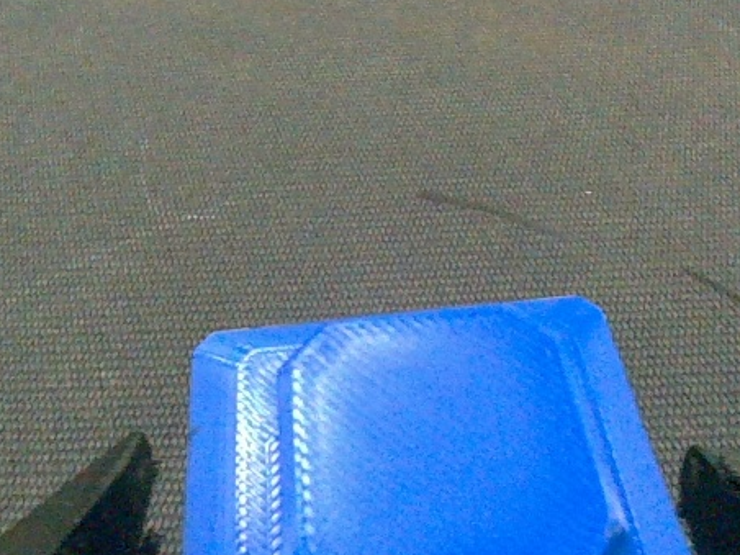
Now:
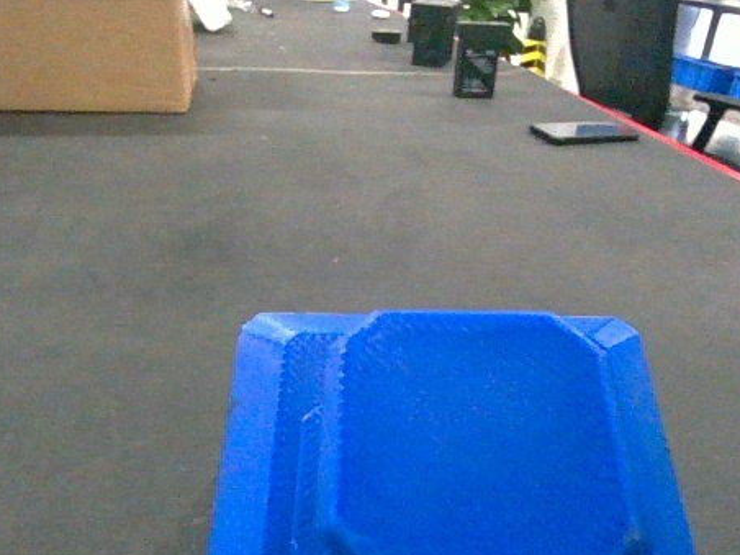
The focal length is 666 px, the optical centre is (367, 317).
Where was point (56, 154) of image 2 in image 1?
out of view
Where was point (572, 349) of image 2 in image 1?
on the gripper
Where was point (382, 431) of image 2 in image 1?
moved
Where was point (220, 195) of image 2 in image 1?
out of view
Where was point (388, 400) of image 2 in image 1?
moved
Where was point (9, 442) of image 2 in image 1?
out of view
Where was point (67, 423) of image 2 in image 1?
[14, 180]
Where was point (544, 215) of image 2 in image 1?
out of view
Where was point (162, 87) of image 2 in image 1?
out of view
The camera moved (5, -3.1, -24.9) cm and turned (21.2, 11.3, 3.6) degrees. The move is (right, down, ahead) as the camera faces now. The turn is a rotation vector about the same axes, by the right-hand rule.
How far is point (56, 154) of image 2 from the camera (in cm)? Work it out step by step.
Same point in image 1: out of view, so can't triangulate
Estimated depth ≈ 85.4 cm
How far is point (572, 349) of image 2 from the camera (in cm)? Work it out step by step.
Same point in image 1: it moves with the camera, so can't triangulate
Estimated depth ≈ 7.3 cm
